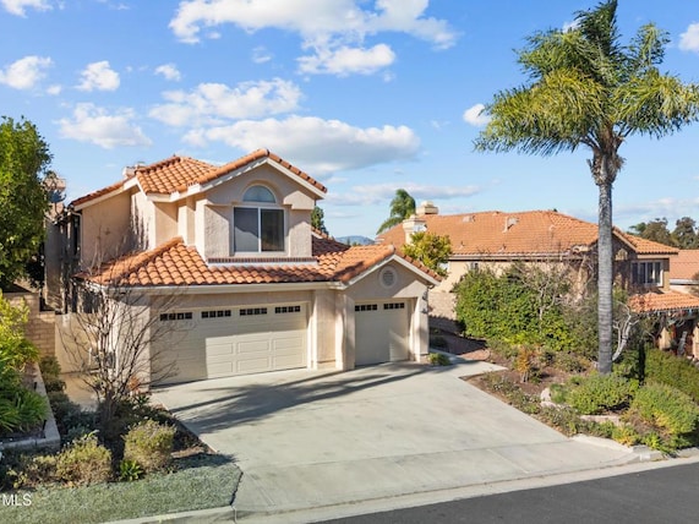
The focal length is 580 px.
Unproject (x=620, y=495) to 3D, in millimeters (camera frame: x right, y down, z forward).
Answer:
(4500, 3883, 9738)

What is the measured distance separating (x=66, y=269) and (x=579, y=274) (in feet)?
66.0

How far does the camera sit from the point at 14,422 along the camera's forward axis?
29.2ft

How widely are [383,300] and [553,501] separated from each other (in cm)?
998

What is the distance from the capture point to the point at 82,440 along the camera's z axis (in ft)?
28.1

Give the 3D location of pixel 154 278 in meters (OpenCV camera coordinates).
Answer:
(-5.02, 0.43, 14.77)

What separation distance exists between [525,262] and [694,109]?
11528mm

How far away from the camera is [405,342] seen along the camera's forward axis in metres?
19.2

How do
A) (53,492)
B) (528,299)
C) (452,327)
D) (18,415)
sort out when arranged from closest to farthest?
(53,492), (18,415), (528,299), (452,327)

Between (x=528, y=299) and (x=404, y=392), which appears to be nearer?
(x=404, y=392)

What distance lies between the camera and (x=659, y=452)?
12.4 meters

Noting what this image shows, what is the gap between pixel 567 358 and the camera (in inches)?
786

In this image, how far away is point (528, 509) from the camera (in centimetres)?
876

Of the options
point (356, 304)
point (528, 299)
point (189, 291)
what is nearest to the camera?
point (189, 291)

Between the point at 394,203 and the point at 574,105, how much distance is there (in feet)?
116

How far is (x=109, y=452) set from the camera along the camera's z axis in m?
8.28

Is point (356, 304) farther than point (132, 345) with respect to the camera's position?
Yes

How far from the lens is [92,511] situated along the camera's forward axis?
7.14 meters

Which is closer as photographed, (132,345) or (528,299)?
(132,345)

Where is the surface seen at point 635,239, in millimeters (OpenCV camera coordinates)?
(14906, -1178, 30485)

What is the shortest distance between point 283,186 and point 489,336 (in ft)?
37.2

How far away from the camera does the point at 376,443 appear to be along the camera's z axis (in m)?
11.3

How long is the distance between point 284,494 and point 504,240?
2265 centimetres
